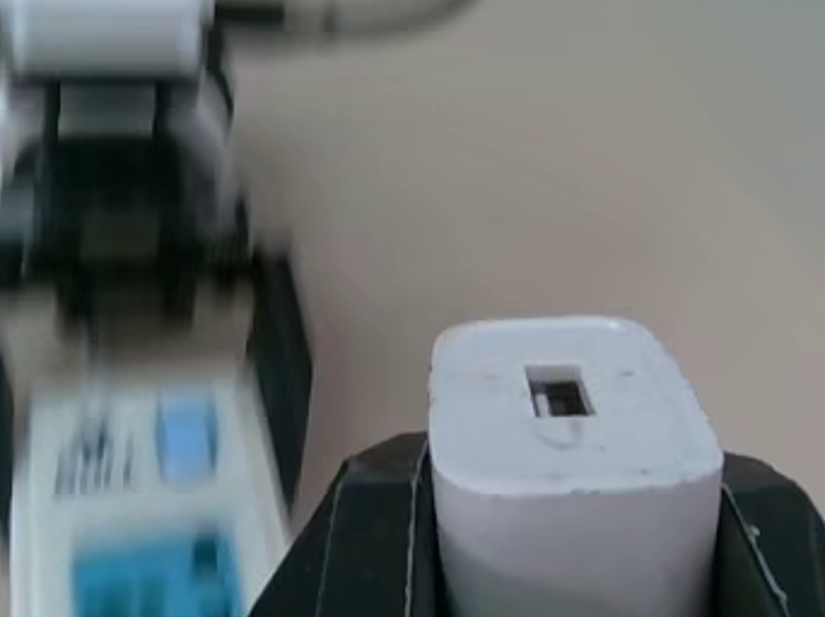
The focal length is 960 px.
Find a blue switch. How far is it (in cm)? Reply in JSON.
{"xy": [186, 415], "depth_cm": 21.0}
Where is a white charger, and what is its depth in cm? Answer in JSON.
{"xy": [572, 439], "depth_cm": 7.4}
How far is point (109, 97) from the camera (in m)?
0.224
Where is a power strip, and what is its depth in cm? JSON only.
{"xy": [150, 521], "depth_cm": 19.3}
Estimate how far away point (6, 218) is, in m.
0.218
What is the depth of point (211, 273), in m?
0.242
